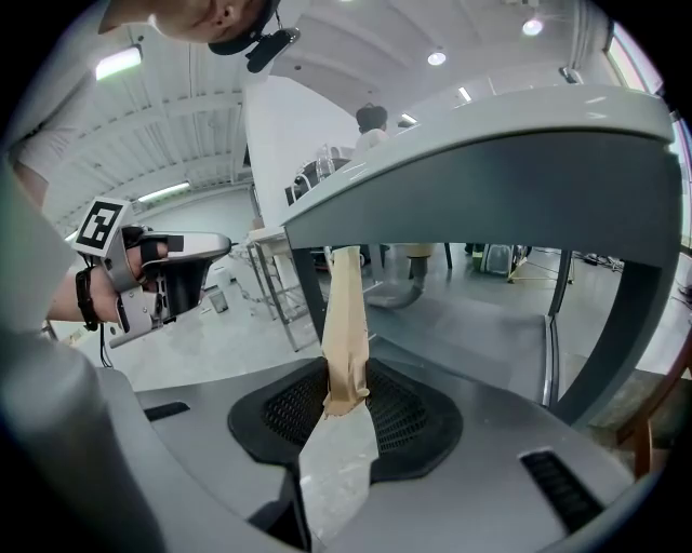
Input: Checking: how far is point 225,317 from my camera right now?
a: 1.815m b: 3.582m c: 7.070m
Output: a: 1.815m
Input: Checking: how far is point 380,148 from my camera right now?
a: 0.067m b: 0.142m c: 0.097m d: 0.206m
Output: b: 0.142m
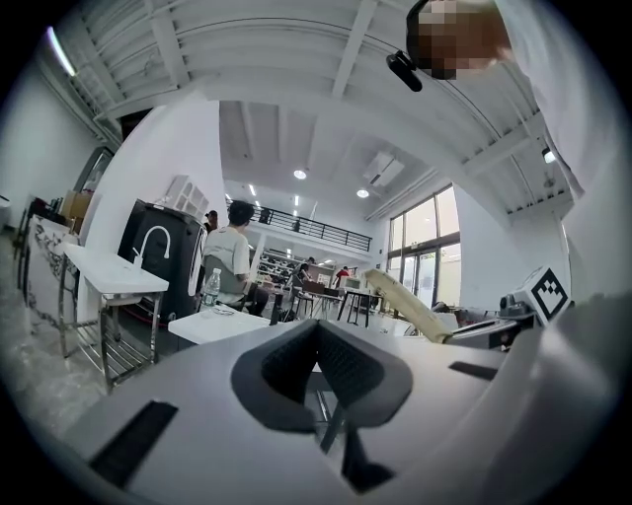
Input: Checking: how far is point 191,148 from my camera right now?
a: 1.831m b: 5.607m c: 3.204m d: 1.047m
Output: a: 1.831m
Input: Checking: how far is point 251,232 from my camera right now?
a: 10.627m b: 6.094m c: 18.534m
Output: b: 6.094m
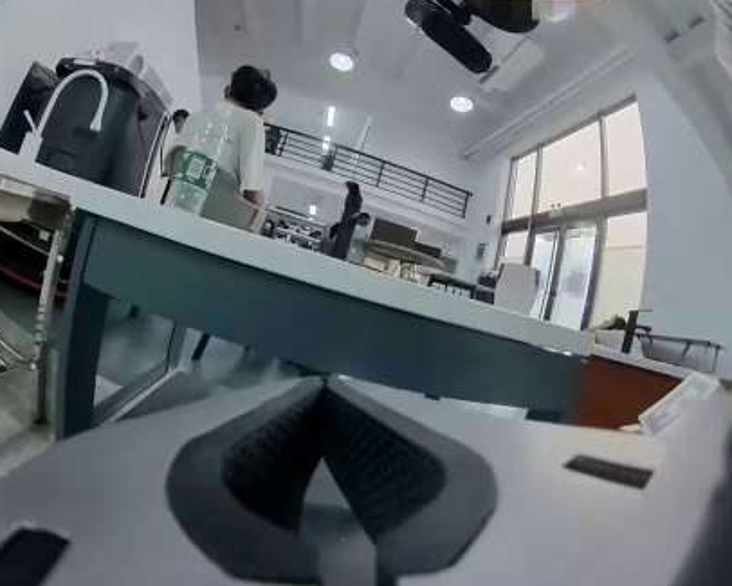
Input: Checking: how far is point 325,318 from my camera right now?
a: 0.264m b: 0.803m c: 0.554m d: 0.383m
Output: a: 0.264m
Input: Checking: how far is point 264,220 from my camera right now?
a: 1.784m b: 0.965m
Output: b: 0.965m
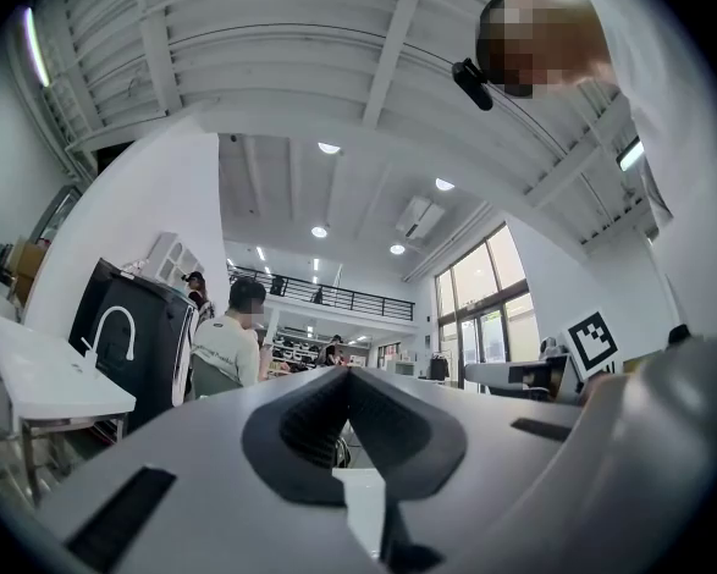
Input: Checking: how far is point 301,214 from my camera right now?
a: 21.442m b: 8.856m c: 13.780m d: 5.691m
Output: d: 5.691m
Input: Checking: how far is point 484,239 from my camera right now?
a: 4.801m b: 3.074m
Output: a: 4.801m
